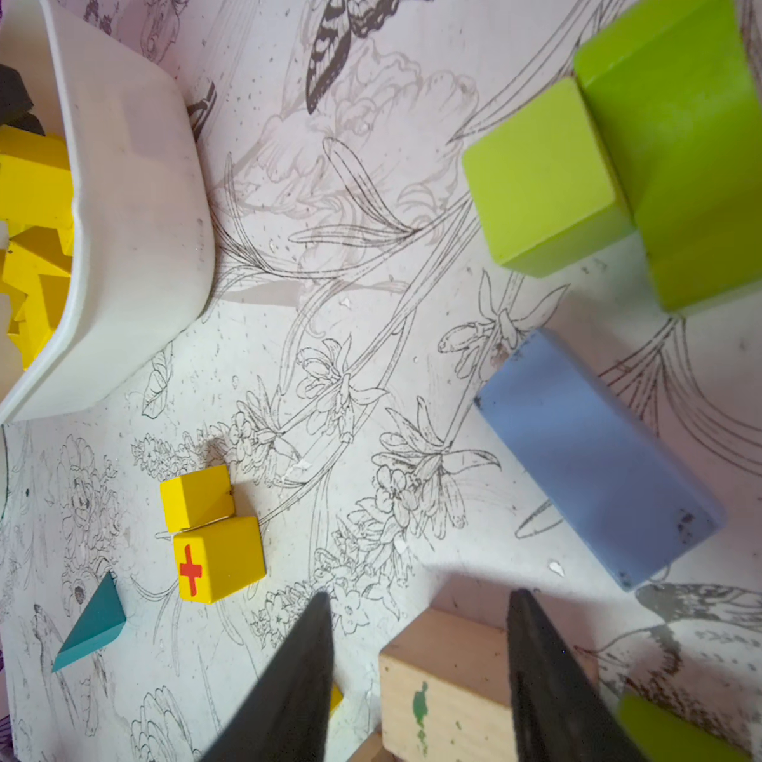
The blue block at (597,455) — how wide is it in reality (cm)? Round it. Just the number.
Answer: 3
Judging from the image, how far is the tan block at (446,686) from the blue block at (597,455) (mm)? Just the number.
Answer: 74
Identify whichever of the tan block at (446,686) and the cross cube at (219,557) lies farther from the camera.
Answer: cross cube
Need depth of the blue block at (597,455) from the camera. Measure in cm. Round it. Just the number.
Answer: 11
